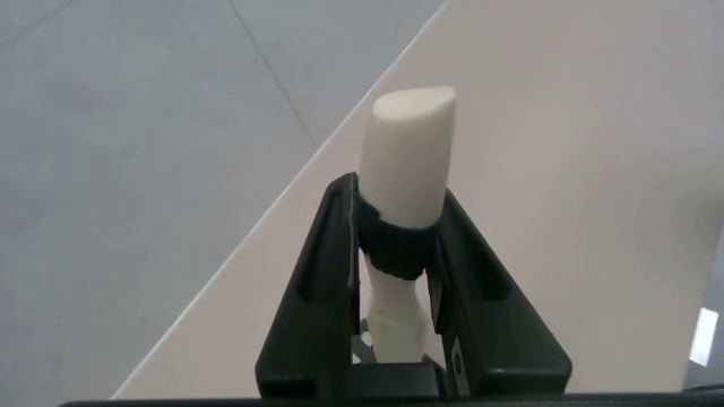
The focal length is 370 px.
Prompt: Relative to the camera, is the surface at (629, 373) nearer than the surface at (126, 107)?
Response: yep

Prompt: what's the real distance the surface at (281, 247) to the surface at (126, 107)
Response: It comes to 31.5 cm.

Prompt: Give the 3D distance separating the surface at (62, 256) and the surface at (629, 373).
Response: Somewhere around 67.1 cm.

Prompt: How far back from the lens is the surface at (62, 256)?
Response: It's about 45.5 cm away.

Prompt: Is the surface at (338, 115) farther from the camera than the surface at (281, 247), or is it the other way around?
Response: That would be the surface at (338, 115).

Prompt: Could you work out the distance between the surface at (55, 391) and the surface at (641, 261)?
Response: That's roughly 78.5 cm.

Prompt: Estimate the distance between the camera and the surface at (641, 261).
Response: About 45.0 cm from the camera.

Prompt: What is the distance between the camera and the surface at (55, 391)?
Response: The surface at (55, 391) sits about 49.2 cm away.

